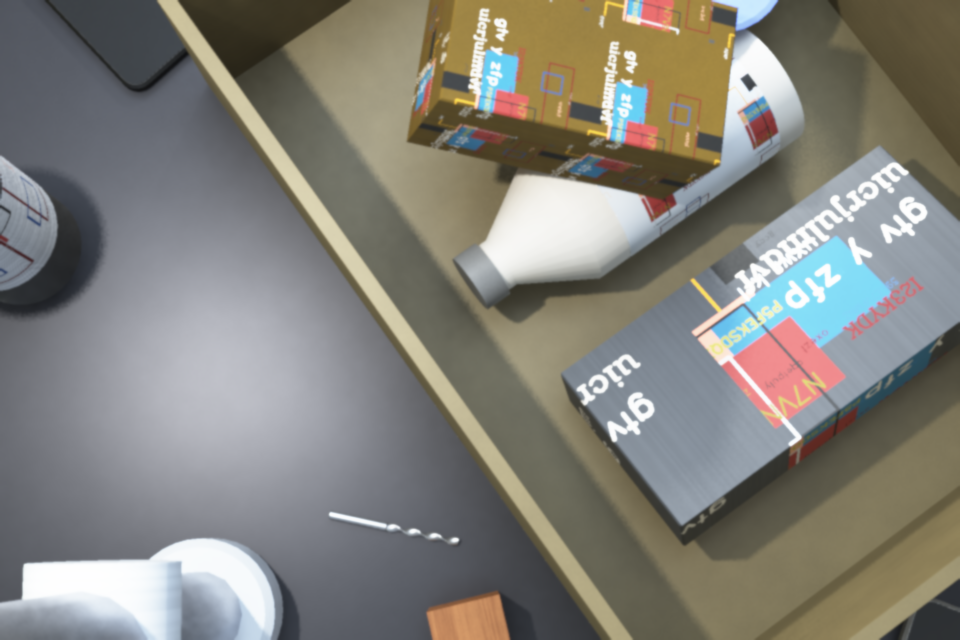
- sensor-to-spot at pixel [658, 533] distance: 65 centimeters
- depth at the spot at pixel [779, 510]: 65 centimeters
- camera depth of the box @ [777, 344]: 61 centimeters
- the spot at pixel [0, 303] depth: 67 centimeters
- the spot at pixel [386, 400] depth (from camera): 66 centimeters
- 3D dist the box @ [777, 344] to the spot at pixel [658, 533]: 11 centimeters
